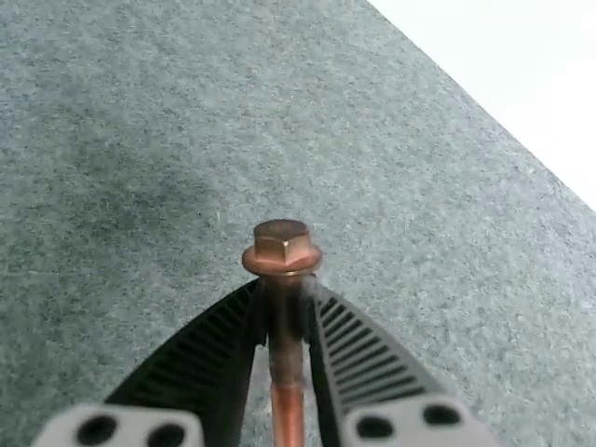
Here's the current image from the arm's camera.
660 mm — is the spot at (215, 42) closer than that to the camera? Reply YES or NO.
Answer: YES
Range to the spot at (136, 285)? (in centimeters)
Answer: Close to 24.9 cm.
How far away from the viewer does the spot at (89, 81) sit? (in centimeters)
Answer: Approximately 30.7 cm.
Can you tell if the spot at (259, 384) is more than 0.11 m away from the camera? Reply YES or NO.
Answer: YES
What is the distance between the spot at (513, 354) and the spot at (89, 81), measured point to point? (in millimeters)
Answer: Estimated: 367 mm.
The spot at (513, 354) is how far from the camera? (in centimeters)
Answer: Close to 30.7 cm.
